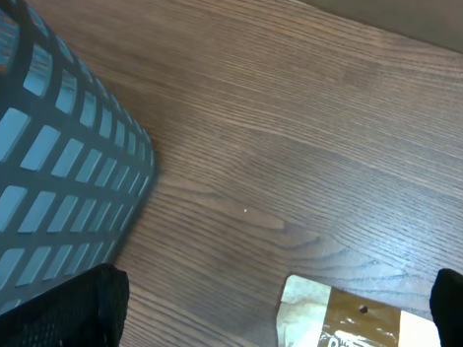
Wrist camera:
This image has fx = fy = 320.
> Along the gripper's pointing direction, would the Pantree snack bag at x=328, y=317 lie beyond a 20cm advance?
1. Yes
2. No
2
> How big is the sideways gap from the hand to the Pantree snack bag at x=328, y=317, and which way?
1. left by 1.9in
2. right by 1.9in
2
